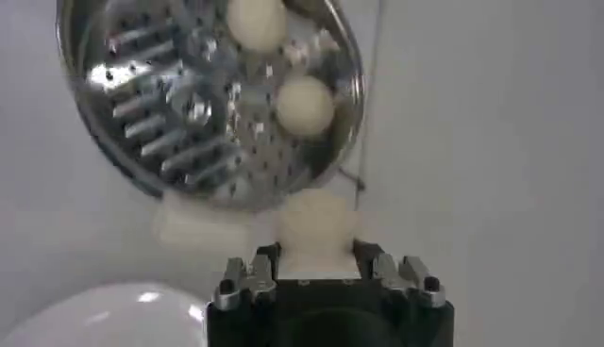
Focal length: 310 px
Could you estimate how far the point at (466, 124) is from the camera (meters)?
=> 0.619
Need depth of the point at (513, 279) from the camera. I need it in meters.
=> 0.621
Which would the camera see as farther away: the steamer at (142, 113) or the point at (333, 77)?
=> point at (333, 77)
How long would a straight line from the steamer at (142, 113) to the point at (388, 123) be (meters)?
=> 0.440
distance camera the point at (388, 123)
I need it in meters.
=> 0.602
distance the point at (70, 280) and the point at (42, 310)
I need it in meters.
=> 0.039
What is the distance between the camera and the point at (42, 310) (meters)?
=> 0.352
